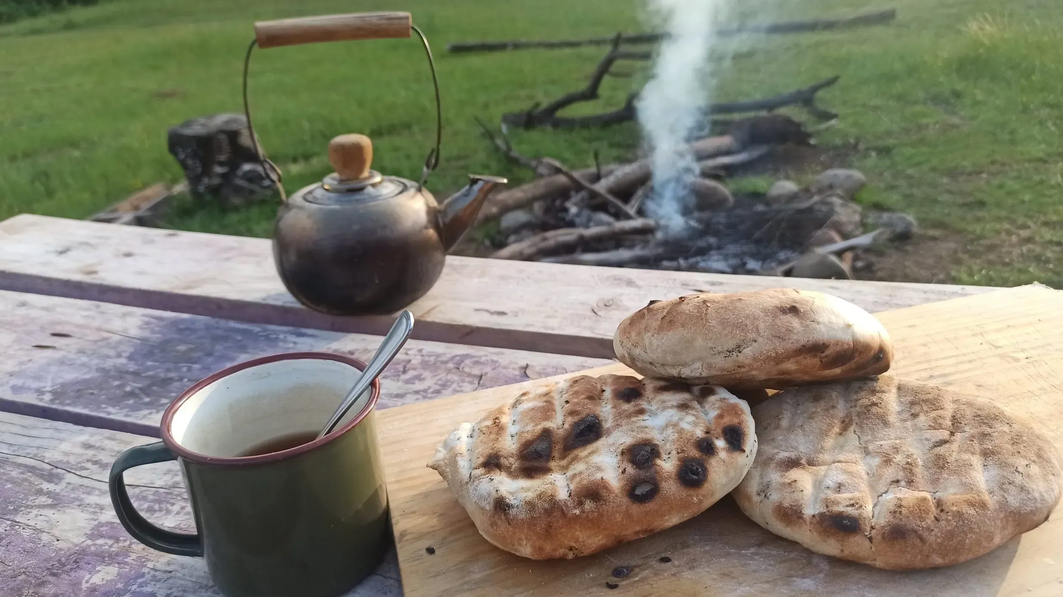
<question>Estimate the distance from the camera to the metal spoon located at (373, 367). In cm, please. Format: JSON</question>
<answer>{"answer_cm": 46.3}</answer>
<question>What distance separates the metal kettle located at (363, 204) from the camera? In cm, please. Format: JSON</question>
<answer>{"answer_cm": 66.0}</answer>
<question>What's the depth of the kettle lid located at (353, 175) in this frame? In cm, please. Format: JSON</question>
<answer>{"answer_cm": 67.8}</answer>
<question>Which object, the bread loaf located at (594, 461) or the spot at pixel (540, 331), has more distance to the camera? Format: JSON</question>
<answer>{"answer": "spot at pixel (540, 331)"}</answer>
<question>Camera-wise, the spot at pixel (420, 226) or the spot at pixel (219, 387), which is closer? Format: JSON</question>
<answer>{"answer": "spot at pixel (219, 387)"}</answer>
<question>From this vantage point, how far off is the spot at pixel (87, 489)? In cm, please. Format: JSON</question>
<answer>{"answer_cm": 53.2}</answer>
